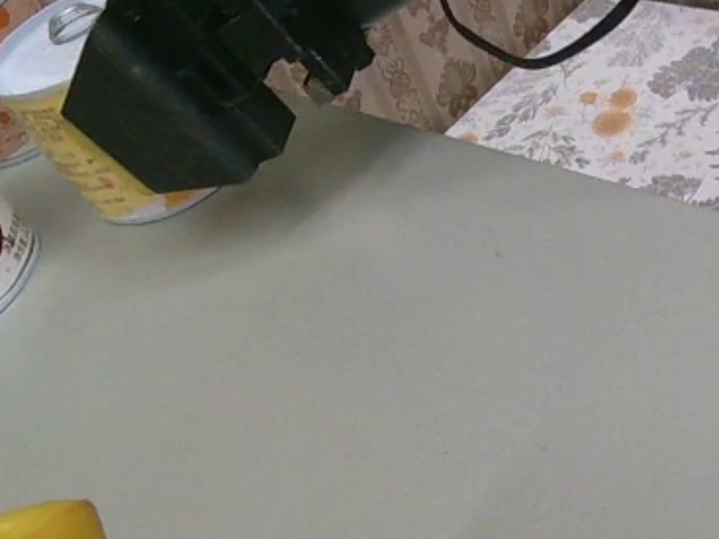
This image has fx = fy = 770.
Give me the range from the camera to the surface at (155, 387). (in inches)
Approximately 9.4 inches.
Camera-to-surface at (51, 149) range? (in inches)
Approximately 11.5 inches.
How far into the scene is the surface at (596, 304), counting from the camera? (in inches)
Approximately 7.6 inches.
Give the depth of the surface at (398, 48) relative to the camera. (in inches)
Approximately 31.5 inches.
Between the surface at (108, 463) and the surface at (694, 289), which is further from where the shot was taken?
The surface at (108, 463).
